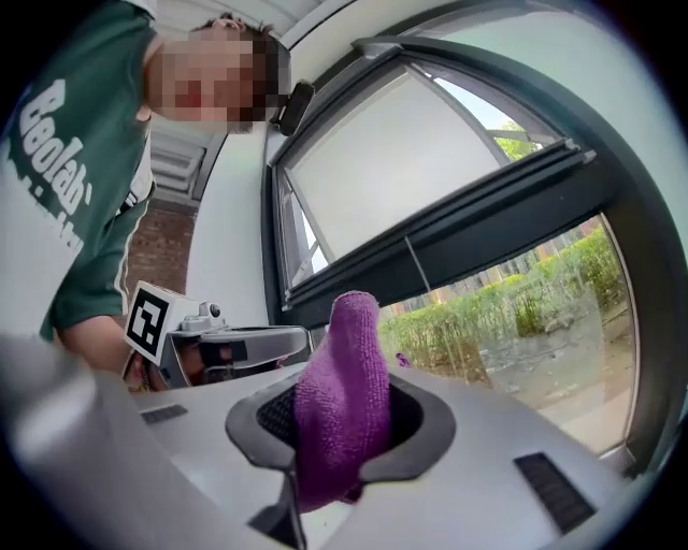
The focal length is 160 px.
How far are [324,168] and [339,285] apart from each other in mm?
596

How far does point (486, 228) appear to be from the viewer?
7.60 inches

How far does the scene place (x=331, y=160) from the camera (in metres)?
0.62

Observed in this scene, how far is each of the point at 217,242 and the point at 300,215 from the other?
372mm

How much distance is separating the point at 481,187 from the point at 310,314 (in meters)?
0.44

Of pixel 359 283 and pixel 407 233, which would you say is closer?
pixel 407 233

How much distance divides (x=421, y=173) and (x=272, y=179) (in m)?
0.63

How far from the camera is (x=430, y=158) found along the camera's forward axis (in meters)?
0.42

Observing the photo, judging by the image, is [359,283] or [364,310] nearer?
[364,310]

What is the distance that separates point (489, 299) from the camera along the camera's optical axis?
249 mm

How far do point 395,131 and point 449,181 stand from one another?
0.917 feet

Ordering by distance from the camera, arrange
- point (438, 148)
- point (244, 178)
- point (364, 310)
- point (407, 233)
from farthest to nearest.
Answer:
point (244, 178) → point (438, 148) → point (407, 233) → point (364, 310)

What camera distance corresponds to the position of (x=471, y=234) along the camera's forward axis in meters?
0.21

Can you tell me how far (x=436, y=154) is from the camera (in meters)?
0.41

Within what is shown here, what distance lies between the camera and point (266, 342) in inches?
5.33

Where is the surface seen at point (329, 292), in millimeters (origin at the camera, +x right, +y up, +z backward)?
(-33, -30, -377)

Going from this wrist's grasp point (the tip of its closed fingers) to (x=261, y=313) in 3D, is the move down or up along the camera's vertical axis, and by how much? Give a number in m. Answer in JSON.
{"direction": "down", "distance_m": 0.045}

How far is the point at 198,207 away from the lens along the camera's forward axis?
0.39m

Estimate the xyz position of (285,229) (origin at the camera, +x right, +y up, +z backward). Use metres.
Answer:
(-0.215, 0.187, -0.566)

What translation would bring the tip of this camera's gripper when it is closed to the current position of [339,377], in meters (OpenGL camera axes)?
(0.005, 0.006, 0.035)

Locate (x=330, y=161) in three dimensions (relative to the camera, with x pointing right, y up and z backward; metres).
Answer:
(-0.058, 0.521, -0.621)

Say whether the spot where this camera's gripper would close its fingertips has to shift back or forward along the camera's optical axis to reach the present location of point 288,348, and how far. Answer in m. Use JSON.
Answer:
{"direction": "forward", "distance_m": 0.042}

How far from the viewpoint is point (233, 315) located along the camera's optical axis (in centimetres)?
38.0

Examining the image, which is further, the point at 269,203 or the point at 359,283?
the point at 269,203

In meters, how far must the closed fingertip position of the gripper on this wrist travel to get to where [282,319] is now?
0.41

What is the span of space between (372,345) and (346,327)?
0.056 feet

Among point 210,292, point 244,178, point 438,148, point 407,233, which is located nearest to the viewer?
point 407,233
